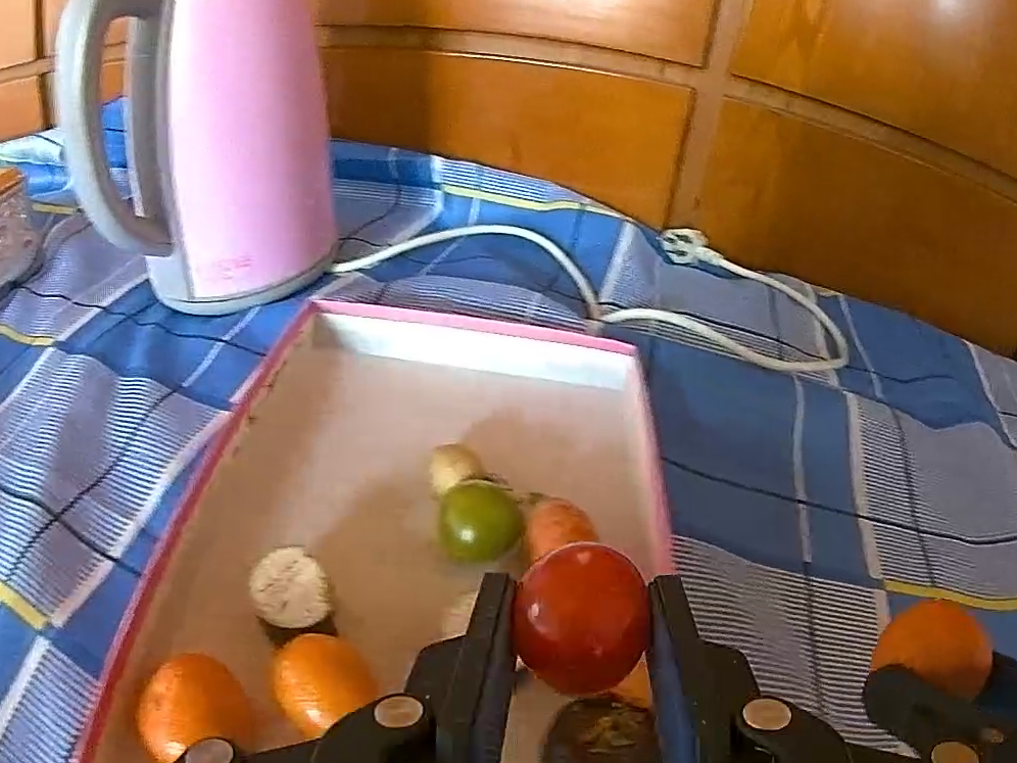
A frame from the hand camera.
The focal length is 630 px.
How much jaw opening does the green fruit near [478, 519] require? Measure in centimeters. A rough figure will do. Tell me briefly.
The green fruit near [478, 519]: about 3 cm.
What's the depth to the pink kettle? Measure in centimeters. A rough figure will do. Answer in a sentence.
The pink kettle sits about 32 cm away.
How far is the pink kettle near [228, 220] from the pink tray near [319, 459]? Measure in centimeters. A rough figure will do. Tell me briefly.
Looks like 17 cm.
